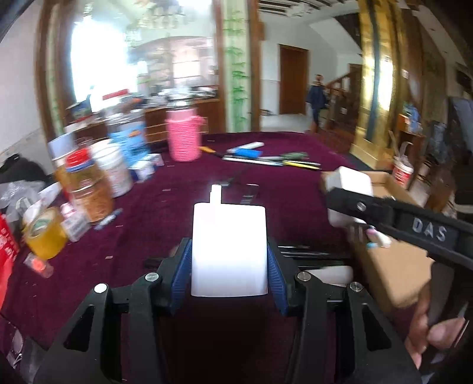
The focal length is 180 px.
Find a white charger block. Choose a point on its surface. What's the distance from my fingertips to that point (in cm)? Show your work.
Where the fingertips would meet: at (226, 241), depth: about 13.1 cm
White charger block: at (229, 234), depth: about 10.4 cm
Forward = object depth - fingertip depth = 10.4 - 13.1 = -2.7 cm
Right of the fingertips: about 0.2 cm
Down from the fingertips: about -1.2 cm
Straight-line distance = sqrt(forward^2 + right^2 + down^2) = sqrt((-2.7)^2 + 0.2^2 + (-1.2)^2) = 3.0 cm
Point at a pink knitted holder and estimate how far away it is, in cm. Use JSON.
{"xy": [183, 132], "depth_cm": 44.0}
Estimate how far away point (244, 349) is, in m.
0.136
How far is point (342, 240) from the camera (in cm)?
24.5
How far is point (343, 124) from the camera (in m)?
2.713
